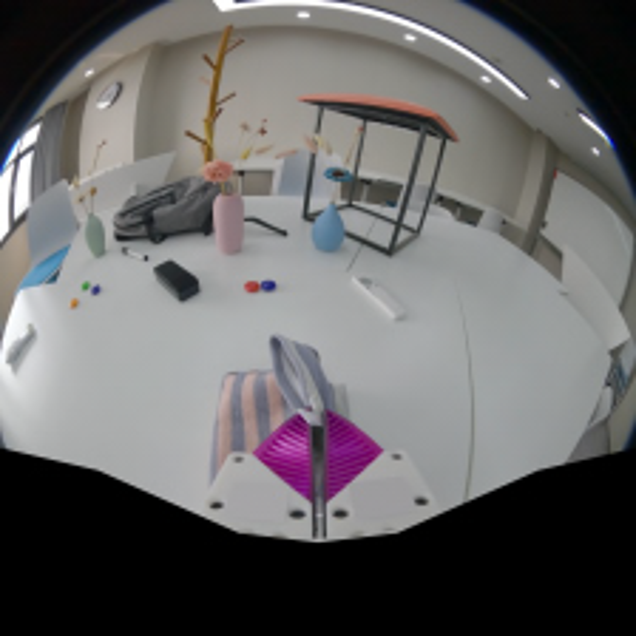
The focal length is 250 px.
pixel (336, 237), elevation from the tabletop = 0.049 meters.
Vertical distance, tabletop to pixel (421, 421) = 0.000 meters.
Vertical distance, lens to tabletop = 0.291 meters.
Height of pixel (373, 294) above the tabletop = 0.015 meters.
